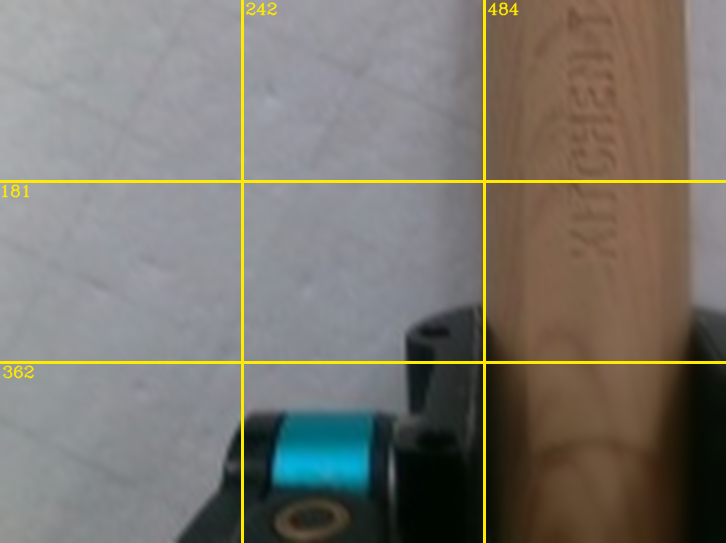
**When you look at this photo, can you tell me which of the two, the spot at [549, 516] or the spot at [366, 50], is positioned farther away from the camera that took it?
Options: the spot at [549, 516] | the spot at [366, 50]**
the spot at [366, 50]

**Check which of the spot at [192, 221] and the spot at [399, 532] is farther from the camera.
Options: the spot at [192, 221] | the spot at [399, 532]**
the spot at [192, 221]

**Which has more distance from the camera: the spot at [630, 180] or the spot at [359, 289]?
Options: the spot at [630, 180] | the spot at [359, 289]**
the spot at [359, 289]

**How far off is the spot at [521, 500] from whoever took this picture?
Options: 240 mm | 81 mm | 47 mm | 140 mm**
81 mm

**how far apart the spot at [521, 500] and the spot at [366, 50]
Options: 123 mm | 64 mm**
64 mm

